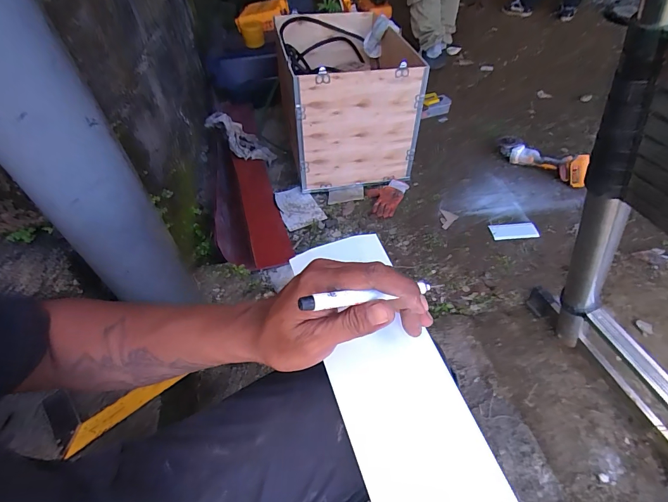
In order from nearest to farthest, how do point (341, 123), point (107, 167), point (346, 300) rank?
point (346, 300) < point (107, 167) < point (341, 123)

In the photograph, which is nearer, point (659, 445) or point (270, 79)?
point (659, 445)

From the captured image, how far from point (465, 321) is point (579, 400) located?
0.316m

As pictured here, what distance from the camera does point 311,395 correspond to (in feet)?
1.020

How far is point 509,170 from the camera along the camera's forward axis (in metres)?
1.482

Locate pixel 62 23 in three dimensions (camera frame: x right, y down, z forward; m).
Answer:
(-0.488, -0.409, 0.667)

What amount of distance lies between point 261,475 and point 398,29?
1686 mm

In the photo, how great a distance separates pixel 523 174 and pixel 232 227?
3.847 feet

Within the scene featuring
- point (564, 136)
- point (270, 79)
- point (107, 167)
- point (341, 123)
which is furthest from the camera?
point (270, 79)

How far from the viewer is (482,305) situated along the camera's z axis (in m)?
1.067

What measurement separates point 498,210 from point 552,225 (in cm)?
19.0

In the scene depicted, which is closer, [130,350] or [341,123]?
[130,350]

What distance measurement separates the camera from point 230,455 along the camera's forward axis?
30.5 cm

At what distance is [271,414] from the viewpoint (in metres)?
0.313

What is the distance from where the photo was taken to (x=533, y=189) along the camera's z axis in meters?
1.390

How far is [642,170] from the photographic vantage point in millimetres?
467

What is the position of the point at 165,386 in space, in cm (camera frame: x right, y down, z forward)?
(-29.1, 23.5, 61.6)

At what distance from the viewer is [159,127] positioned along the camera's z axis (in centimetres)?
103.7

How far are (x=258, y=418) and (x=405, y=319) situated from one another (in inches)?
6.29

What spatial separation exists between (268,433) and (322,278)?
0.516 ft

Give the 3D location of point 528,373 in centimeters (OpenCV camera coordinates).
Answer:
(49.8, 31.4, 89.0)

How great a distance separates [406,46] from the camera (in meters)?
1.520

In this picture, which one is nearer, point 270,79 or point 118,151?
point 118,151
